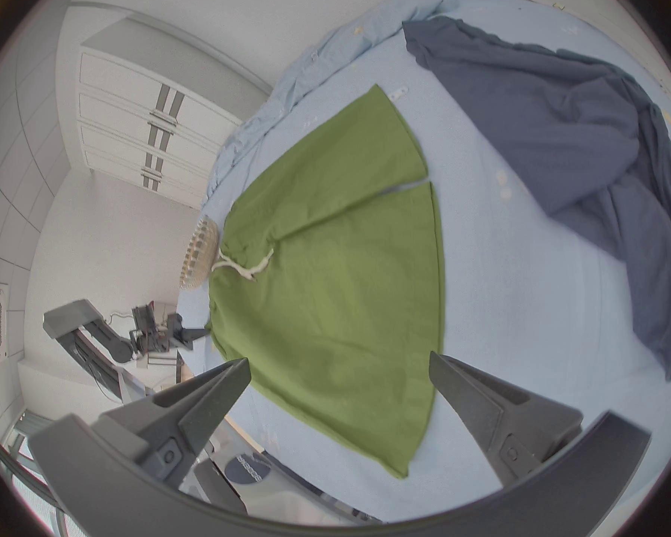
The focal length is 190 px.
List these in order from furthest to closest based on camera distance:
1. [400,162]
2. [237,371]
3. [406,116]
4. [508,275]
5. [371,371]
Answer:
1. [406,116]
2. [400,162]
3. [371,371]
4. [508,275]
5. [237,371]

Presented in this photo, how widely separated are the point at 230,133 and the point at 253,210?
4.354ft

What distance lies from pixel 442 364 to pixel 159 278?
372.3 centimetres

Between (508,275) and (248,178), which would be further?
(248,178)

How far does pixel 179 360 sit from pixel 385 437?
12.553 ft

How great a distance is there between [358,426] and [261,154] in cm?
73.4

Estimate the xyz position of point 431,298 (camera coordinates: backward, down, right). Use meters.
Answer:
(-0.151, 0.025, 0.080)

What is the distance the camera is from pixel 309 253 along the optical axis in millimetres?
259

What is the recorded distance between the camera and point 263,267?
0.320 m

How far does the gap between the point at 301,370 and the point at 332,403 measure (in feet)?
0.172

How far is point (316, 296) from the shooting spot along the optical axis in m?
0.233

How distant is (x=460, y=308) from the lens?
0.136 m

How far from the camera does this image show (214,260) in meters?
0.555

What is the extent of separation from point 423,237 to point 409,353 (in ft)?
0.334

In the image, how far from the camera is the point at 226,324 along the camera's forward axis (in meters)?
0.307

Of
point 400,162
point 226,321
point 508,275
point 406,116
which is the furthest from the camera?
point 226,321

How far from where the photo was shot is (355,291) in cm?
20.0

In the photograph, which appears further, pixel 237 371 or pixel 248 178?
pixel 248 178

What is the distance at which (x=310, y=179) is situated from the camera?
1.006 feet

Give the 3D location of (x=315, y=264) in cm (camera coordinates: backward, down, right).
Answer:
(-24.6, -0.4, -2.6)

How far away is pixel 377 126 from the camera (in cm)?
24.4

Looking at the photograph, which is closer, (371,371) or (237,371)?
(237,371)

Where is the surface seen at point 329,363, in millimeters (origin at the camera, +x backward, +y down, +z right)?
(-194, 100, -7)
